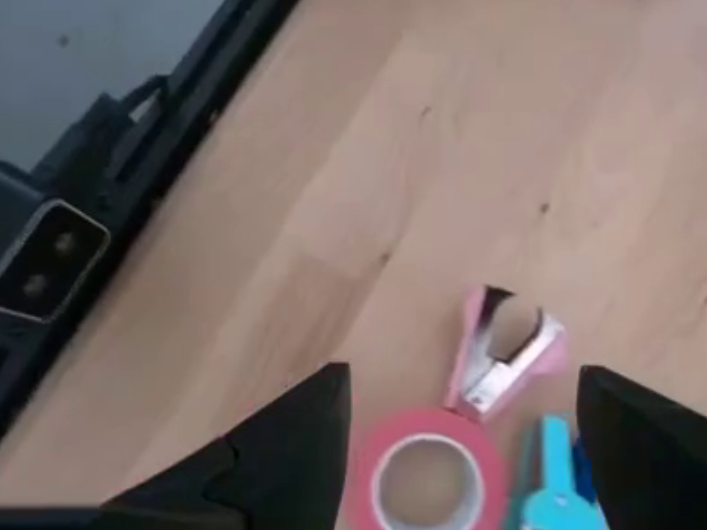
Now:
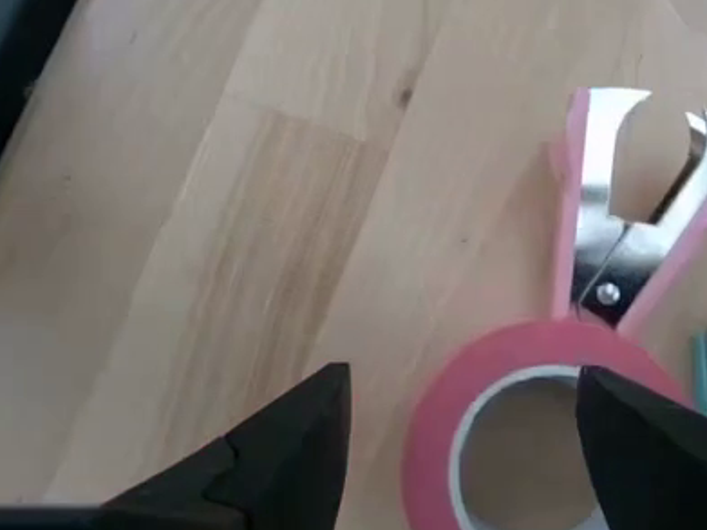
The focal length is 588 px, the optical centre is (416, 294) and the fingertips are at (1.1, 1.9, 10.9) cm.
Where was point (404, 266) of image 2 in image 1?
[367, 361]
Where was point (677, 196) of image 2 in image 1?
[522, 352]
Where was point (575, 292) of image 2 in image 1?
[461, 393]
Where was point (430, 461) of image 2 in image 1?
[363, 478]
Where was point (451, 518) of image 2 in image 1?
[371, 510]
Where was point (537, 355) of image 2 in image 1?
[433, 426]
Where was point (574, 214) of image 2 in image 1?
[466, 351]
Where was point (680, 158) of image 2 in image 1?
[529, 330]
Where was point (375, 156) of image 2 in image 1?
[362, 291]
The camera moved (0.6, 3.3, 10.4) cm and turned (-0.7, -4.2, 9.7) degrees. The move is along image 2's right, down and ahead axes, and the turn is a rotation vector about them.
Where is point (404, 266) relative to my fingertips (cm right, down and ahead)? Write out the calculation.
Match in image 1: (367, 361)
Lens distortion: small
With the camera's turn undone = (367, 361) rotated by (0.7, 4.2, -9.7) degrees = (421, 357)
Parallax in y = 357 - 266 = 91 px
Pixels from centre = 357 - 294 = 63 px
Depth = (focal length × move down - pixels from centre × move ahead) / parallax = (588 × 3.3 - 63 × 10.4) / 91 = (1940.4 - 655.2) / 91 = 1285.2 / 91 = 14.1 cm
Right of the camera = (x - centre x) × depth / focal length = (404 - 416) × 14.1 / 588 = -0.3 cm
Down from the camera = (y - centre y) × depth / focal length = (266 - 294) × 14.1 / 588 = -0.7 cm
From the fingertips = (right, down, depth) - fingertips = (-0.3, -0.7, 14.1) - (1.1, 1.9, 10.9) = (-1.4, -2.6, 3.2) cm
Between the fingers? no
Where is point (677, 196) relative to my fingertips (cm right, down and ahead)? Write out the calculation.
Match in image 1: (522, 352)
Lens distortion: small
With the camera's turn undone = (522, 352) rotated by (0.7, 4.2, -9.7) degrees = (575, 323)
Parallax in y = 323 - 196 = 127 px
Pixels from centre = 323 - 294 = 29 px
Depth = (focal length × move down - pixels from centre × move ahead) / parallax = (588 × 3.3 - 29 × 10.4) / 127 = (1940.4 - 301.6) / 127 = 1638.8 / 127 = 12.9 cm
Right of the camera = (x - centre x) × depth / focal length = (677 - 416) × 12.9 / 588 = 5.7 cm
Down from the camera = (y - centre y) × depth / focal length = (196 - 294) × 12.9 / 588 = -2.1 cm
From the fingertips = (right, down, depth) - fingertips = (5.7, -2.1, 12.9) - (1.1, 1.9, 10.9) = (4.6, -4.0, 2.0) cm
Between the fingers? no
